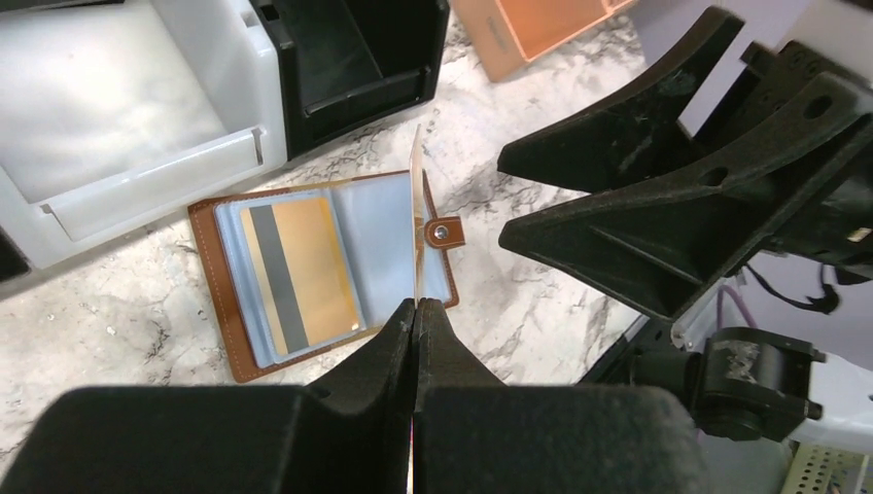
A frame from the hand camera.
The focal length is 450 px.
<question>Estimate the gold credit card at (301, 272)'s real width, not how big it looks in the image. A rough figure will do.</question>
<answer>52 mm</answer>
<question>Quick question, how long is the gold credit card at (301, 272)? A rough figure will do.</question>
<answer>85 mm</answer>
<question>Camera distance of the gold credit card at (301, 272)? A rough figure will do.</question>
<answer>263 mm</answer>
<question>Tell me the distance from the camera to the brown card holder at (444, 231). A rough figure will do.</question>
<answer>311 mm</answer>
